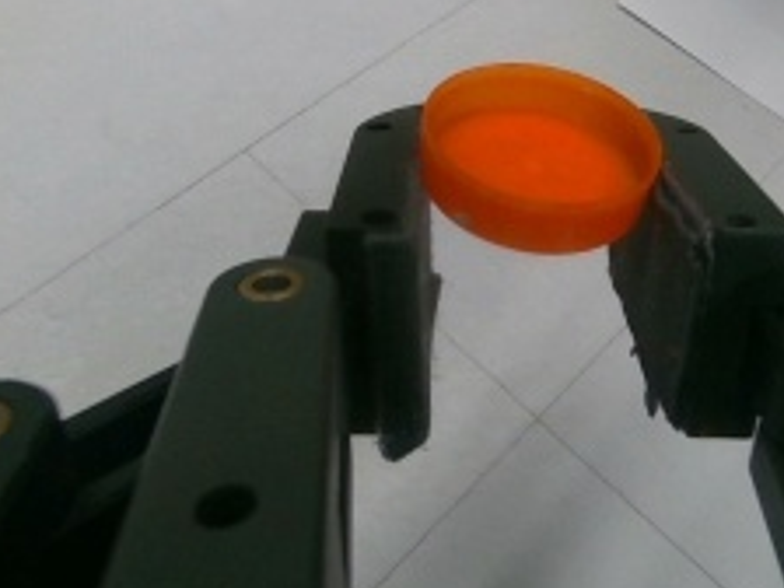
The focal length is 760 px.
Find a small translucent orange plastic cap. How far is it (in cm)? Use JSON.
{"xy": [540, 152], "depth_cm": 10.7}
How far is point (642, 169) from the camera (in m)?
0.104
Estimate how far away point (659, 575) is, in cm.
13.0
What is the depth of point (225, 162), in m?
0.173
